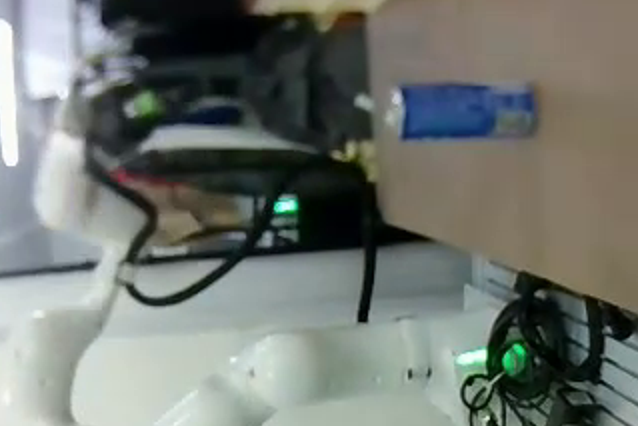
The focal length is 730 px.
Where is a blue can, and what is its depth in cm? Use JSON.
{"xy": [465, 111], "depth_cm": 60.7}
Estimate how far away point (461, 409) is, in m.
0.96
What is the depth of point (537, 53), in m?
0.61
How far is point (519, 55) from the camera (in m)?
0.64
